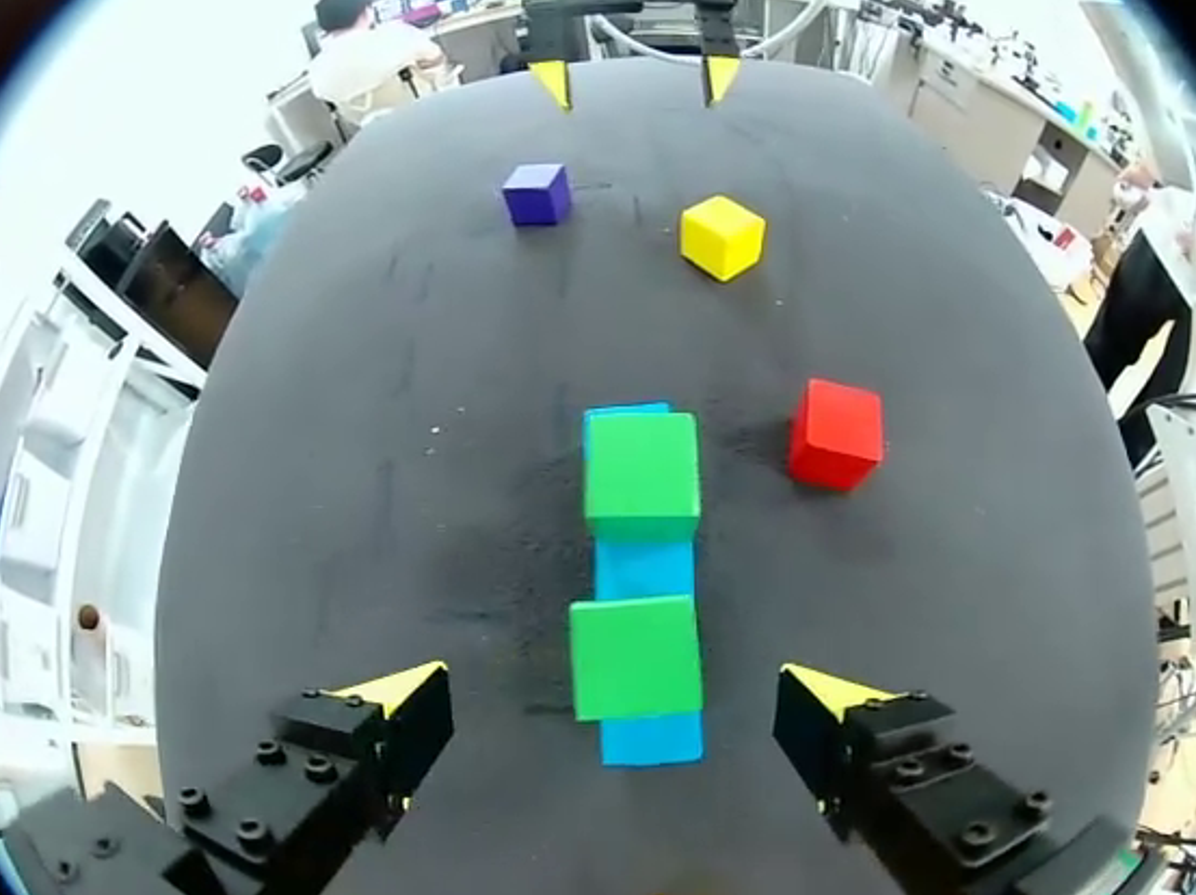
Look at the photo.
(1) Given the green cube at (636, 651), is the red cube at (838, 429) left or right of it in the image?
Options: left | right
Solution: right
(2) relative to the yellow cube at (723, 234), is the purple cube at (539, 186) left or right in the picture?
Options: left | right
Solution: left
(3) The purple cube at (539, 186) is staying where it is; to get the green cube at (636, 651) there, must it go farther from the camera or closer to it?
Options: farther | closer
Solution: farther
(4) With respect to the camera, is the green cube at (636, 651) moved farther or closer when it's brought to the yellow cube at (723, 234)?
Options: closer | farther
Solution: farther
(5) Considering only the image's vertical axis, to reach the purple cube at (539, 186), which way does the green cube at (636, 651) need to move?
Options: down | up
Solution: up
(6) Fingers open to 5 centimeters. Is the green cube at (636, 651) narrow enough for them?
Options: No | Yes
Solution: Yes
